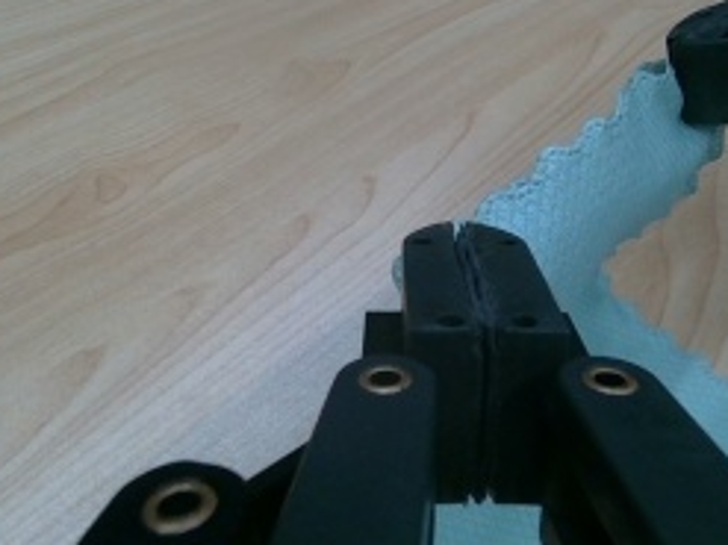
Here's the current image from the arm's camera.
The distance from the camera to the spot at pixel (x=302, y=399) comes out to 0.198 m.
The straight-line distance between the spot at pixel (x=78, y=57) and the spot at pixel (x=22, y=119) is 0.044 m.
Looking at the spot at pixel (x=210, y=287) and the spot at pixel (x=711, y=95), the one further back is the spot at pixel (x=210, y=287).
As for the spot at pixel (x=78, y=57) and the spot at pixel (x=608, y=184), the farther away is the spot at pixel (x=78, y=57).
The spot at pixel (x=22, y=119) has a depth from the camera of 0.258 m.
